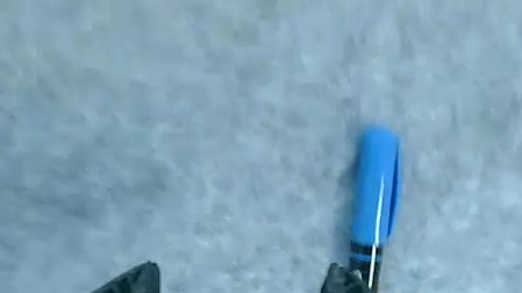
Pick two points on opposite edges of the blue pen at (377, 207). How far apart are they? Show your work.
True size ≈ 1.5 cm
Opposite edges: (353, 205), (397, 210)
Size in pixels = √((397 − 353)² + (210 − 205)²) = 44 px
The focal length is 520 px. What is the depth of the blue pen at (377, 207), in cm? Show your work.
Distance = focal length × true size ÷ size in pixels = 520 × 1.5 ÷ 44 = 17.7 cm
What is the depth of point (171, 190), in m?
0.18
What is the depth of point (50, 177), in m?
0.18
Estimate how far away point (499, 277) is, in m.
0.19
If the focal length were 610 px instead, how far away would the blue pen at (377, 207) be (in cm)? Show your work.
Distance = focal length × true size ÷ size in pixels = 610 × 1.5 ÷ 44 = 20.8 cm
